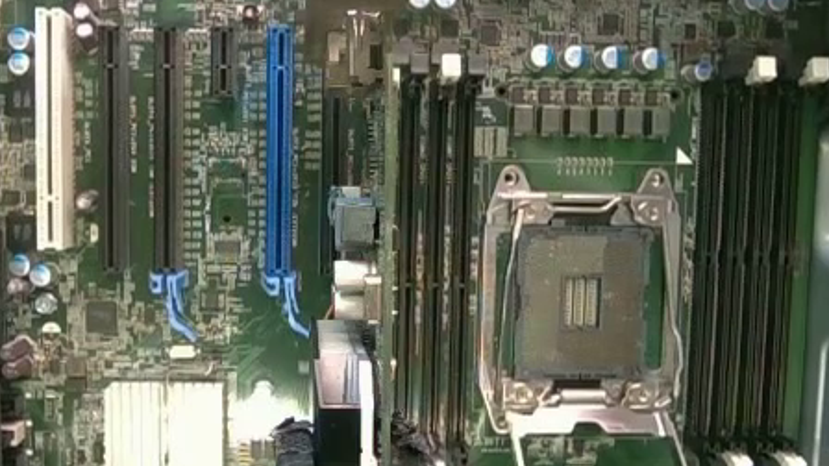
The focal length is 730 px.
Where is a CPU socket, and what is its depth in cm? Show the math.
Position in the image: (580, 267)
Edge pixels: (580, 193), (580, 409)
Size in the image = 409 - 193 = 216 px
Real size ≈ 8.2 cm
Distance from the camera = focal length · real size / size in the image = 730 · 8.2 / 216 = 27.7 cm
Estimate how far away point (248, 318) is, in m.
0.28
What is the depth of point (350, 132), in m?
0.27
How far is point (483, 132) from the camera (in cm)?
27.3
